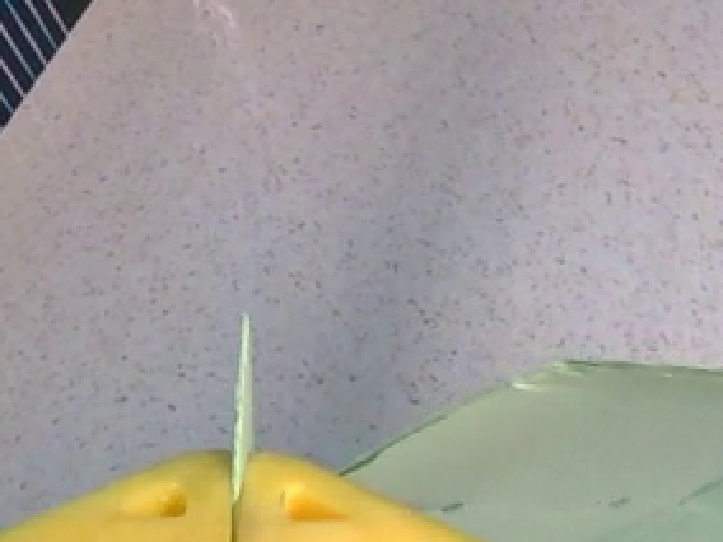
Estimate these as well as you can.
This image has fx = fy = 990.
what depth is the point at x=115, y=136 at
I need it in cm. 70.6cm
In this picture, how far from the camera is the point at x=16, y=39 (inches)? 29.1in
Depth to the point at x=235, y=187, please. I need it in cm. 64.9cm
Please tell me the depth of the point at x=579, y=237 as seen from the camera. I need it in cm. 56.7cm
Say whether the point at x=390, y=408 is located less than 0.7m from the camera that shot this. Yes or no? yes
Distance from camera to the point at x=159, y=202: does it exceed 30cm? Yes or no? yes
